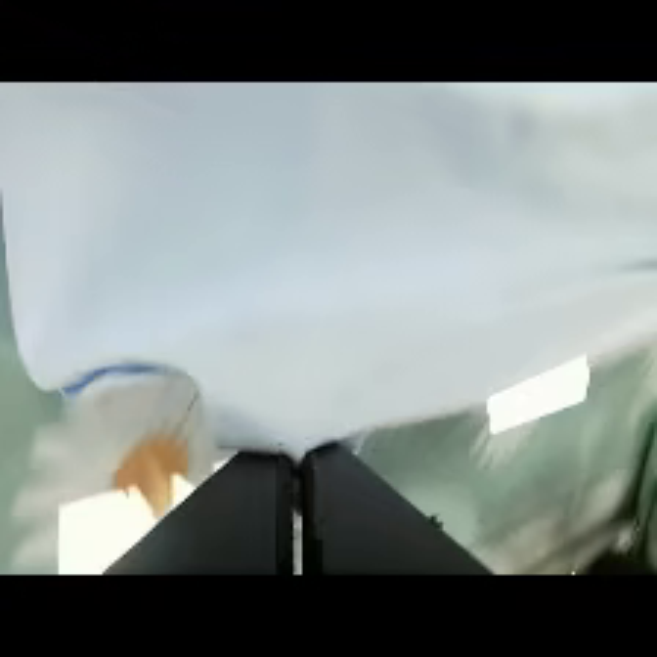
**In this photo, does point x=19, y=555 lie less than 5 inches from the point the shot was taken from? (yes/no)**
no

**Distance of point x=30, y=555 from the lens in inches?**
10 inches

